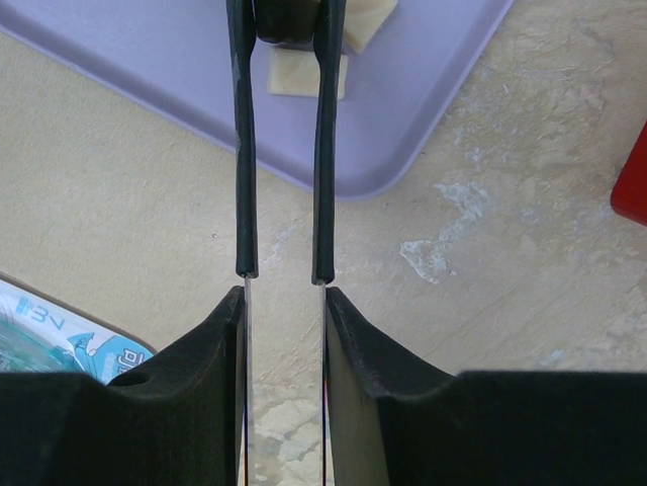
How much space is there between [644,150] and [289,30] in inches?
7.62

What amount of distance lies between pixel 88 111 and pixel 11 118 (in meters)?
0.037

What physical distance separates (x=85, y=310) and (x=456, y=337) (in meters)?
0.219

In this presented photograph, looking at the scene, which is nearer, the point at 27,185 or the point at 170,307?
the point at 27,185

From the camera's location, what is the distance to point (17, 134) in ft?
0.664

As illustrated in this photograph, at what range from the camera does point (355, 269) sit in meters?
0.248

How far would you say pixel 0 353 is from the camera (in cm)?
22.4

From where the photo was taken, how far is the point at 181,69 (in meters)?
0.198

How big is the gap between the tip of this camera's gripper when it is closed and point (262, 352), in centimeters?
12.5

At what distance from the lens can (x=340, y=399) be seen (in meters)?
0.091

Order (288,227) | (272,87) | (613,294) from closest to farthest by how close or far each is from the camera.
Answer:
(272,87) → (288,227) → (613,294)

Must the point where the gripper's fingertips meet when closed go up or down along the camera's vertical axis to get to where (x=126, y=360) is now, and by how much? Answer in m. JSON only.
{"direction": "down", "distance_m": 0.052}

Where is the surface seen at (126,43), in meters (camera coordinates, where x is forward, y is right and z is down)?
(0.192, -0.089, -0.090)

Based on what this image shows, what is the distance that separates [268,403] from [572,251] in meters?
0.202

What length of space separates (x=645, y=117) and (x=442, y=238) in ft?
0.382

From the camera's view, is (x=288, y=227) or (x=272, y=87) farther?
(x=288, y=227)

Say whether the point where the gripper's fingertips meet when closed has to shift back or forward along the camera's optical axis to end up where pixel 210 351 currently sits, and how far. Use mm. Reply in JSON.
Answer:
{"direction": "back", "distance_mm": 62}

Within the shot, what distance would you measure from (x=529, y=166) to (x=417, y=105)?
0.071 metres

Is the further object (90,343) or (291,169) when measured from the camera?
(90,343)

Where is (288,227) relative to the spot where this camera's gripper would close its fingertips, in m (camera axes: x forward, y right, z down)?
(0.086, -0.006, -0.026)

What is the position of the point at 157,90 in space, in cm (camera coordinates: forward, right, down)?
(20.0, -7.8, -7.1)

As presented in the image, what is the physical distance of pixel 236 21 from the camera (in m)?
0.135

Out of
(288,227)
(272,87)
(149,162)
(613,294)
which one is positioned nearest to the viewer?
(272,87)

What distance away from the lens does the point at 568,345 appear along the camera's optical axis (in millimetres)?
283

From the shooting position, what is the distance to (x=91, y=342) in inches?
9.62

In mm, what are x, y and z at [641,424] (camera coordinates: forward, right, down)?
(34, 24, 14)

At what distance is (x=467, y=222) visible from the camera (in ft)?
0.803
